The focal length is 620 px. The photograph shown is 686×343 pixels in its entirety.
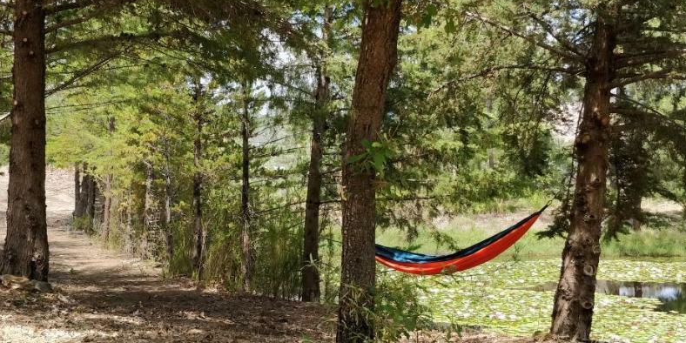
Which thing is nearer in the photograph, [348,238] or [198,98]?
[348,238]

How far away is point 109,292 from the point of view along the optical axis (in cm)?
575

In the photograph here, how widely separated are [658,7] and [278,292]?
15.3ft

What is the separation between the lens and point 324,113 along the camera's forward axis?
20.8 ft

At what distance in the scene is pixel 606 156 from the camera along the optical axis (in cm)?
514

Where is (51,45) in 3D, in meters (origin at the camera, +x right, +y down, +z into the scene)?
(-2.84, -1.23, 5.93)

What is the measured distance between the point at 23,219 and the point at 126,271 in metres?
3.69

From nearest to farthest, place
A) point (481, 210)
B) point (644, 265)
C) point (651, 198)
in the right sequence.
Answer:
1. point (651, 198)
2. point (481, 210)
3. point (644, 265)

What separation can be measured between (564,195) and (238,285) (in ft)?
12.5

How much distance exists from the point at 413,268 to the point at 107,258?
6701mm

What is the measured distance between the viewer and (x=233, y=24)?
459cm

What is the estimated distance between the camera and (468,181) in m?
6.83

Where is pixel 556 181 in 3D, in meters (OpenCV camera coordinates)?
(3.00, 0.15, 8.97)

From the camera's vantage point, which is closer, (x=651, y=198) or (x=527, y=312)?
(x=651, y=198)

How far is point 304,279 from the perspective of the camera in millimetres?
6937

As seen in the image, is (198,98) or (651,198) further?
(198,98)

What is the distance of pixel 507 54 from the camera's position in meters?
5.48

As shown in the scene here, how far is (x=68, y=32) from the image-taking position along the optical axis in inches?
246

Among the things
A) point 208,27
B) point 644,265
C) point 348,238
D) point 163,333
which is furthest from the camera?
point 644,265

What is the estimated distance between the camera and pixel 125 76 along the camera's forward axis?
614 centimetres

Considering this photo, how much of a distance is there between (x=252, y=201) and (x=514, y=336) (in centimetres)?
358

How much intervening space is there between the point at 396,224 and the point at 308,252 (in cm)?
113

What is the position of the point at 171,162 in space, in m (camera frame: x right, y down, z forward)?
(-2.31, -0.12, 8.24)
